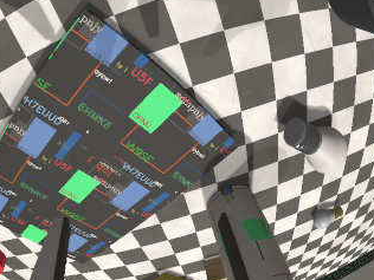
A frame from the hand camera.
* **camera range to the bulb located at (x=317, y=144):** 20.4 cm
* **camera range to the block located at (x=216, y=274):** 30.5 cm
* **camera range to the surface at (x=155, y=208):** 22.7 cm
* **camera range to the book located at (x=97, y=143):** 17.9 cm
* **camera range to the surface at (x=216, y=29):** 17.1 cm
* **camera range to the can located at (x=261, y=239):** 19.2 cm
